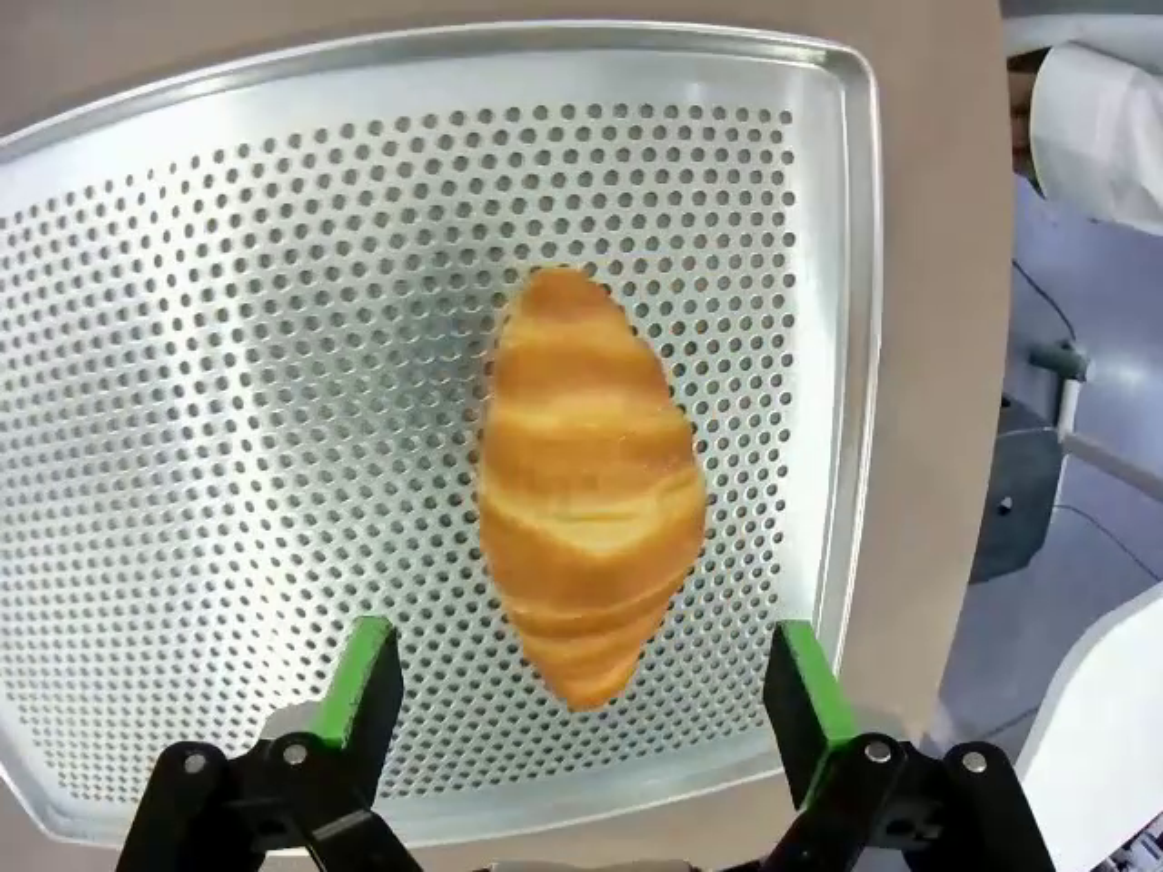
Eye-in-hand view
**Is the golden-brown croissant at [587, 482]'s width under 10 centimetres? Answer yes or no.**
Yes

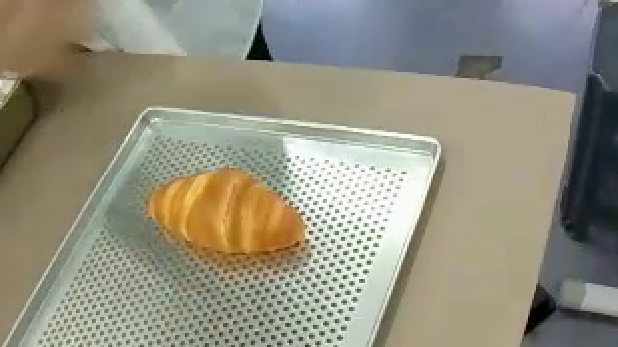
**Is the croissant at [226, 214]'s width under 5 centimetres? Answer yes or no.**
No

